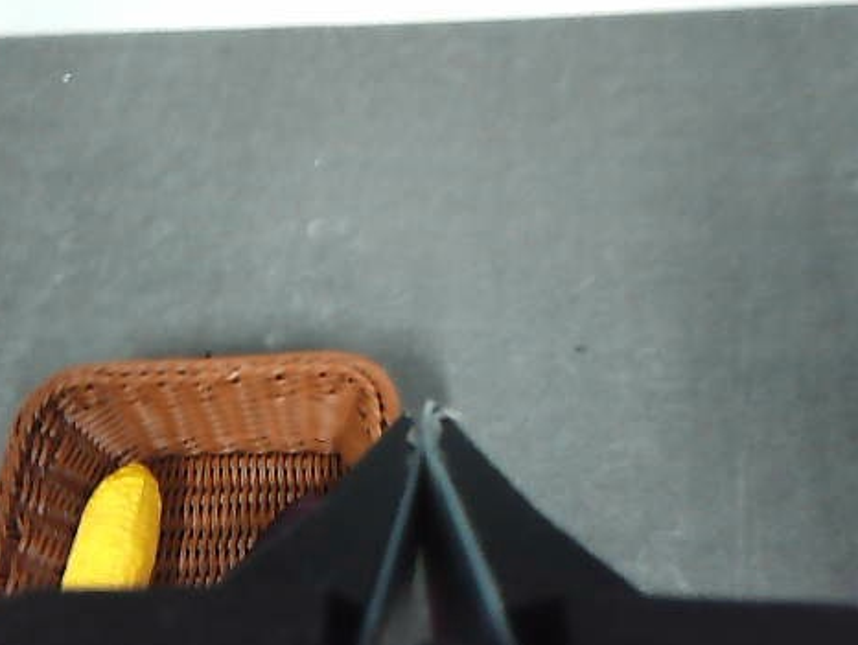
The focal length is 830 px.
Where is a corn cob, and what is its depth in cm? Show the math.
Pixel: (116, 526)
Endpoints: (80, 519), (158, 542)
Size in the image = sqrt((158 - 80)**2 + (542 - 519)**2) = 81 px
Actual size ~ 3.9 cm
Depth = focal length * actual size / size in the image = 830 * 3.9 / 81 = 40.0 cm
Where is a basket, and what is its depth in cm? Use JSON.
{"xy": [197, 395], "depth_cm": 43.0}
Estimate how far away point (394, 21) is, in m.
0.629
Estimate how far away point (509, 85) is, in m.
0.596
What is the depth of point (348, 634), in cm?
6.9
